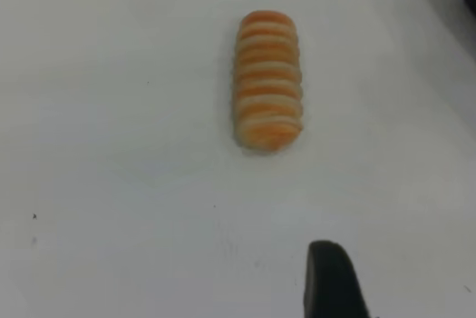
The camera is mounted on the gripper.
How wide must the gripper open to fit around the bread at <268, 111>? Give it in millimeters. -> 63mm
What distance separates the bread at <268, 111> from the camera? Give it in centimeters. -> 50.0cm
